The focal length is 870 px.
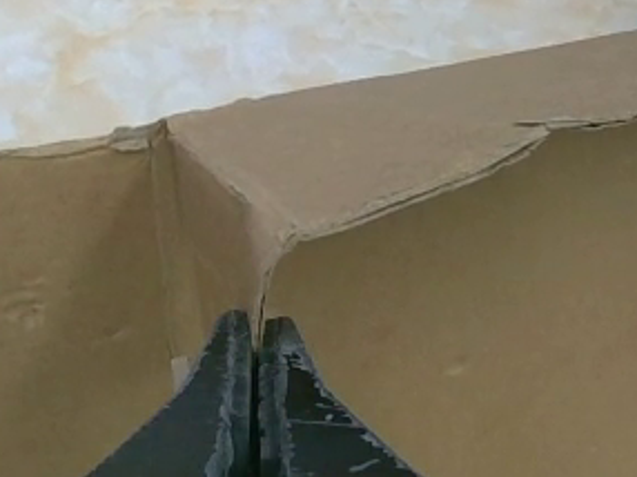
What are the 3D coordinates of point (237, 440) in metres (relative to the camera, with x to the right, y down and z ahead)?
(-0.009, 0.022, 0.096)

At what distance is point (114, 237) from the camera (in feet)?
0.59

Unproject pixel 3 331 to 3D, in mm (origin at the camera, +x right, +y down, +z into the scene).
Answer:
(-67, 20, 180)

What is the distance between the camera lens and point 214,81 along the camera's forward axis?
1.290 feet

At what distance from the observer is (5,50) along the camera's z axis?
1.245ft

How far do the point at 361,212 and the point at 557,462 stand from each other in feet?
0.67

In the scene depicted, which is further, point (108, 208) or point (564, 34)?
point (564, 34)

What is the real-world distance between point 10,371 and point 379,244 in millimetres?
89

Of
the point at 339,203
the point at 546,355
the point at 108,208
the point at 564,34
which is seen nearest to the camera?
the point at 339,203

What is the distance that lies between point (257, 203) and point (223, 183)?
11mm

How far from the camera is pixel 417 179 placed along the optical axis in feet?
0.45

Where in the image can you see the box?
(609, 273)

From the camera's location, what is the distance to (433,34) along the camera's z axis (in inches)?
17.23

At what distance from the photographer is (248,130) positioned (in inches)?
6.36

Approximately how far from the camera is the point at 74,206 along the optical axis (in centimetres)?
17.3

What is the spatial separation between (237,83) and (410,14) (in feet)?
0.35

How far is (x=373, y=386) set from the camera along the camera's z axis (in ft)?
0.77
